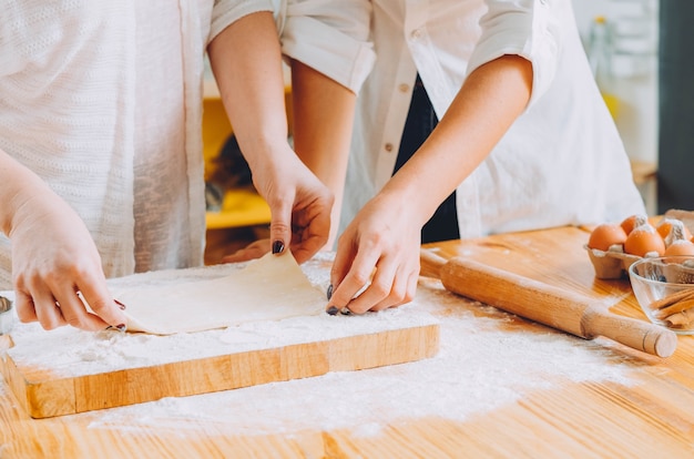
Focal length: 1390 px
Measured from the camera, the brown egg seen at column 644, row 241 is 1.8 m away.
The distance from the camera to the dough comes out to 1.7 m.
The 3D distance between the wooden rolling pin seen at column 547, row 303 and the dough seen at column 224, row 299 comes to 0.4 m.
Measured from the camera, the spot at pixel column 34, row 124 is 1.8 m away.
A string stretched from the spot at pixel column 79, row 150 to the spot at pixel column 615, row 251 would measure 0.7 m.
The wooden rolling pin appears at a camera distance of 1.7 m.
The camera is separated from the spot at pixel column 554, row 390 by 1.5 m.
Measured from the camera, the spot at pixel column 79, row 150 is 1.9 m away.
